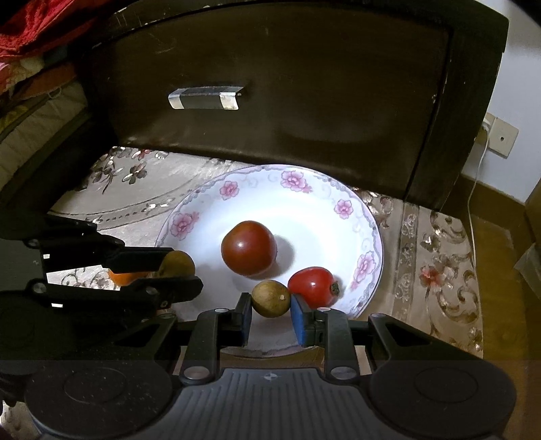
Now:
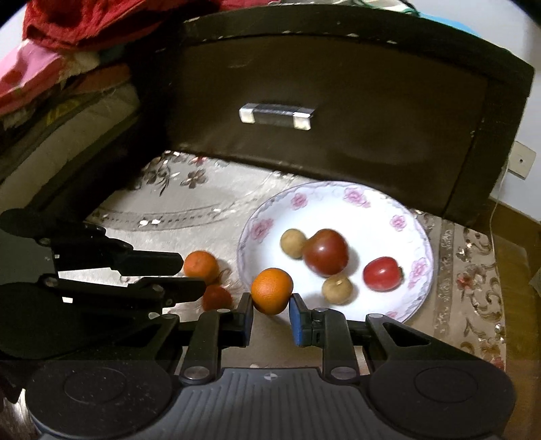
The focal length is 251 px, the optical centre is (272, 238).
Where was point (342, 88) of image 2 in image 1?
[271, 58]
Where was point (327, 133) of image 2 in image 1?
[261, 111]
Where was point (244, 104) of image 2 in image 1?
[174, 90]
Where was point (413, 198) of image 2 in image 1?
[368, 179]
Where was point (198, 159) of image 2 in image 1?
[141, 152]
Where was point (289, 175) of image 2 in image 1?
[227, 161]
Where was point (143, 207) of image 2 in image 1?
[87, 207]
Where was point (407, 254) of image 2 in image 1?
[354, 247]
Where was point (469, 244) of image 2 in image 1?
[438, 231]
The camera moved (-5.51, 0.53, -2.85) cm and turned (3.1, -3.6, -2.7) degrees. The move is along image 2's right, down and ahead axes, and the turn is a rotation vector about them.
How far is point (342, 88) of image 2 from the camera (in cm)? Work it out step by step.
Match in image 1: (271, 58)
Lens distortion: too large to triangulate
Depth ≈ 22.1 cm
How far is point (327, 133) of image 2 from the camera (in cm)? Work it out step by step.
Match in image 1: (261, 111)
Lens distortion: too large to triangulate
Depth ≈ 27.1 cm
